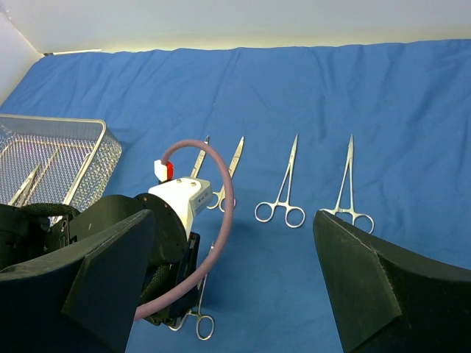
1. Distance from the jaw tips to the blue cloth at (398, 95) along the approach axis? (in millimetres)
309 mm
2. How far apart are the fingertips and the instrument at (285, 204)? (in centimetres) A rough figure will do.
28 cm
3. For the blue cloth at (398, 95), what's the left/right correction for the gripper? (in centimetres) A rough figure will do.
26 cm to the right
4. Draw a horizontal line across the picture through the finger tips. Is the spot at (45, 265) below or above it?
below
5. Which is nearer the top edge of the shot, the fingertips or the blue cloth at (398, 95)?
the blue cloth at (398, 95)
